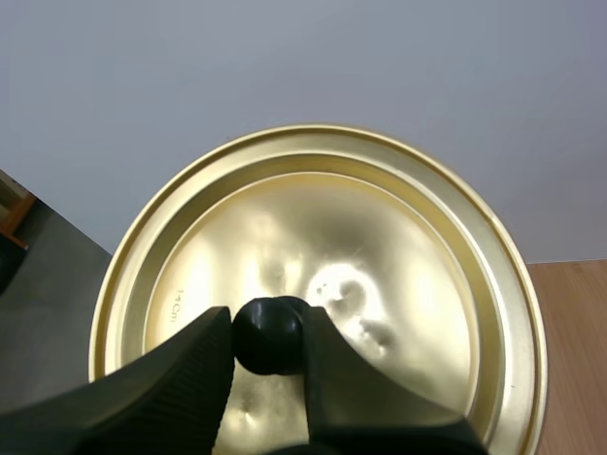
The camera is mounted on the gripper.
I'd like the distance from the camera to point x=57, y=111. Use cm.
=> 36.8 cm
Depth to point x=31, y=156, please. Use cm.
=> 42.4 cm
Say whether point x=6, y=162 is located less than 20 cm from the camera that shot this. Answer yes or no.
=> no
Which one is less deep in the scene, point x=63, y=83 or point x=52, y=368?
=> point x=63, y=83
